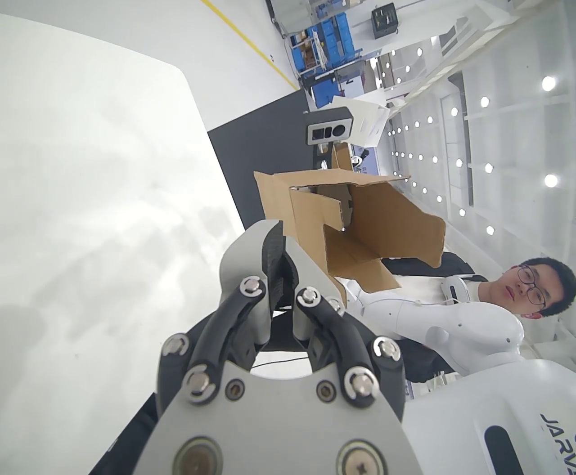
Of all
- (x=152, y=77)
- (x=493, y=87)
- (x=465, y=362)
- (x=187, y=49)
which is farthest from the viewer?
(x=493, y=87)

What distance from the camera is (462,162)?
200.12 inches

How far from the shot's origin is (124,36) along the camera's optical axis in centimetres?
111.2

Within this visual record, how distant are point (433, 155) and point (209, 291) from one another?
7569 mm

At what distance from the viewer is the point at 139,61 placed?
1.404 feet

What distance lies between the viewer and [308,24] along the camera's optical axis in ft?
14.561

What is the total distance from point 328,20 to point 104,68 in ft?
22.511

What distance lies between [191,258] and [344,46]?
6922 millimetres

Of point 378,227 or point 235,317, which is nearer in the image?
point 235,317

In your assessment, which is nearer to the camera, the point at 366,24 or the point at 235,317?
the point at 235,317

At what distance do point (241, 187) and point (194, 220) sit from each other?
0.756m

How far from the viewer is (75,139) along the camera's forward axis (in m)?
0.305

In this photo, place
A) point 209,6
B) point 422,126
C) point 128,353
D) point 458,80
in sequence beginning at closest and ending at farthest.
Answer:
point 128,353 < point 209,6 < point 458,80 < point 422,126

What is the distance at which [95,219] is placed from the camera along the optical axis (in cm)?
31.6

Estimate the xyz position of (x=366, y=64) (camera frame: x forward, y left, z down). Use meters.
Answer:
(5.950, -2.459, -5.096)

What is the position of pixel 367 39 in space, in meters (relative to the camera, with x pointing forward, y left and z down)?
(5.032, -2.151, -5.019)

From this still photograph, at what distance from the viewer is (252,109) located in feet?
8.548

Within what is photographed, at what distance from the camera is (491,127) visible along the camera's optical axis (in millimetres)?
4015

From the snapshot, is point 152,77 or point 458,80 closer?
point 152,77

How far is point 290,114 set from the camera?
102.1 centimetres

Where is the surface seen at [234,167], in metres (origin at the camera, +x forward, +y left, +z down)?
(1.184, 0.259, -0.403)

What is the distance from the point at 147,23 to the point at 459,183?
680.2cm

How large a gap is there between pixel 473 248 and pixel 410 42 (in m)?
5.215
